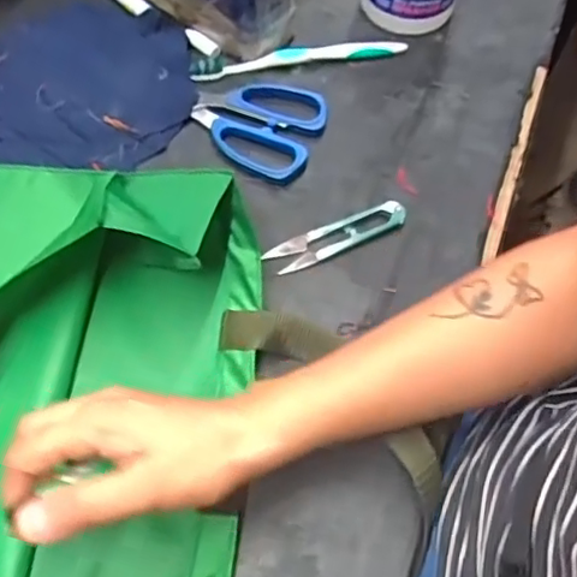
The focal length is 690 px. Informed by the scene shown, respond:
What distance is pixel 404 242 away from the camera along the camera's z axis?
48.4 centimetres

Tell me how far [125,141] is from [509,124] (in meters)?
0.293

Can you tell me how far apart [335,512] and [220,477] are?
10.4 centimetres

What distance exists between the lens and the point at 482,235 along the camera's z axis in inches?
19.23

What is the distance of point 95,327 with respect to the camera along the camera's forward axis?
460 mm

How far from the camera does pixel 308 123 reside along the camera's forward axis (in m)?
0.515

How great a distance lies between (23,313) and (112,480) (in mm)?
177

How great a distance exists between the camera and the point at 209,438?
331 mm

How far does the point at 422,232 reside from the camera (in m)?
0.486

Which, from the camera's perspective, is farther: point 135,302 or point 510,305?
point 135,302

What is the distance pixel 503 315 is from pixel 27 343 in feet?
0.946

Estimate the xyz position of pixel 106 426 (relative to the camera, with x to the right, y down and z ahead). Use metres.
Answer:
(-0.084, 0.063, 0.321)

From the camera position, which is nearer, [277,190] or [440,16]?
[277,190]

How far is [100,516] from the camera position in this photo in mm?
297

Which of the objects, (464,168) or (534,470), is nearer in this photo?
(534,470)

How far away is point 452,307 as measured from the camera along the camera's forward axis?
364mm

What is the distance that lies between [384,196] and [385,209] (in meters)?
0.011

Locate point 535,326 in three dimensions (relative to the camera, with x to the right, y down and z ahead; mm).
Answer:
(128, 19, 359)

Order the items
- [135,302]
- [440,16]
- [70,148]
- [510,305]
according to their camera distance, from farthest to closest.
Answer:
[440,16], [70,148], [135,302], [510,305]

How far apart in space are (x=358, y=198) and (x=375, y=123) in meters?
0.074

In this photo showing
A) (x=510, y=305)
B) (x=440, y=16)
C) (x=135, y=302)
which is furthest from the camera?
(x=440, y=16)

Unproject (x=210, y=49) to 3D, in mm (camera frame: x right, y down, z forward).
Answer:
(-63, -194, 548)

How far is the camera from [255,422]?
34.3 cm
